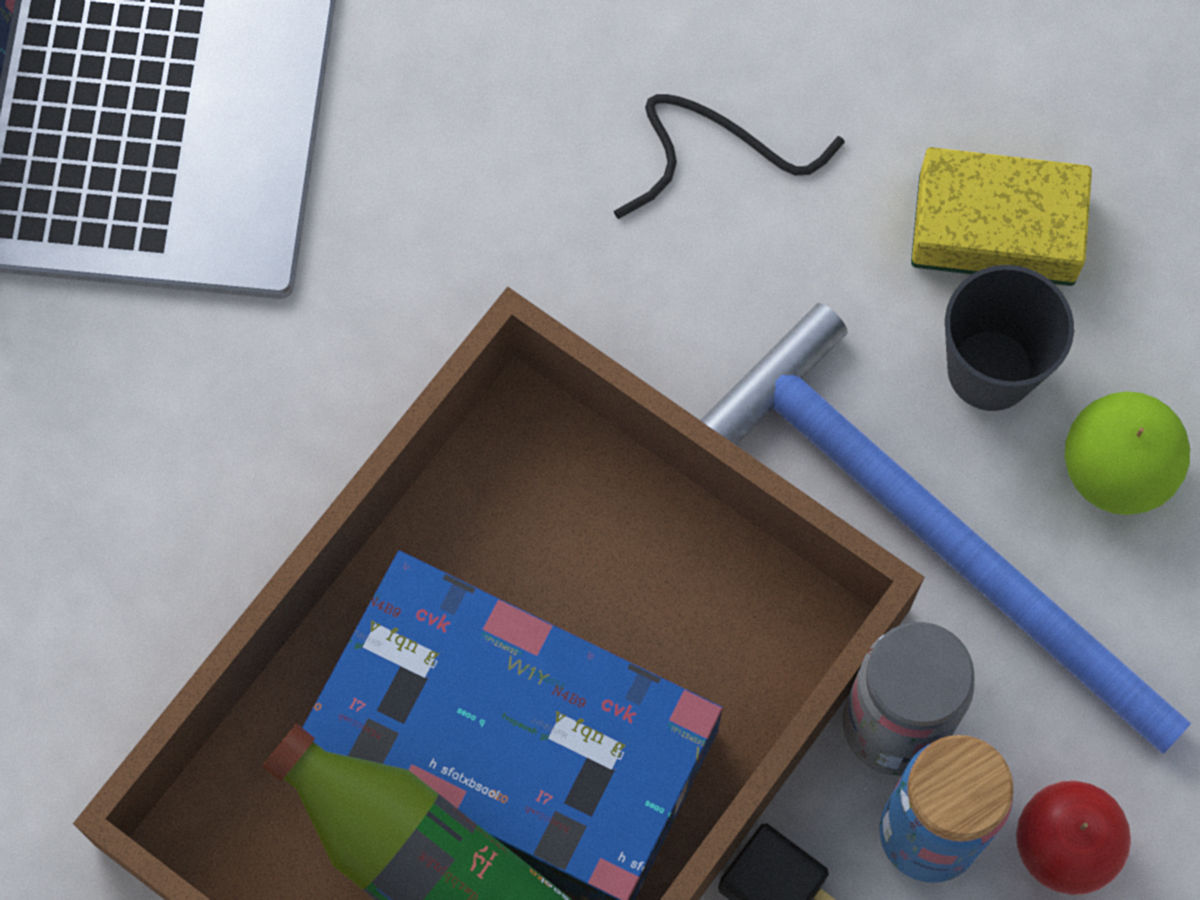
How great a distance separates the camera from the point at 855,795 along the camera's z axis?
1568 mm

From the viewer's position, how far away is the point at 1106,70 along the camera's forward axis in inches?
67.55

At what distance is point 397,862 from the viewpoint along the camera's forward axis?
1.438 metres

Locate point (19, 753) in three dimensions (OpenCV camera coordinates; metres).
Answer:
(-0.342, 0.179, 1.573)

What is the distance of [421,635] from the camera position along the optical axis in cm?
152.5

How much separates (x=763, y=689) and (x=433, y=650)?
203 mm

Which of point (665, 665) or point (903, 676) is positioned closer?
point (903, 676)

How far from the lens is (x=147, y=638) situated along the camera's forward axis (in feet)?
5.235

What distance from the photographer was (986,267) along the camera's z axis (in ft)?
5.435

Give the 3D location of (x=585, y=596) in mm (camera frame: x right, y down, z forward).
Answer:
(-9, 88, 1602)

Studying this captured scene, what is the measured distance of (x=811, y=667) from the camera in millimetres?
1589

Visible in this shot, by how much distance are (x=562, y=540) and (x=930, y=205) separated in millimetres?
307

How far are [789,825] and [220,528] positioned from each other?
1.264ft

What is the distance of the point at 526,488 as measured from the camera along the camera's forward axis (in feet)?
5.324

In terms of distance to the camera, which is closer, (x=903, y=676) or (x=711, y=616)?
(x=903, y=676)

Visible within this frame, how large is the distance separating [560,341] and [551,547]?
0.419 feet

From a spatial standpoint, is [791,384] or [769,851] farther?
[791,384]
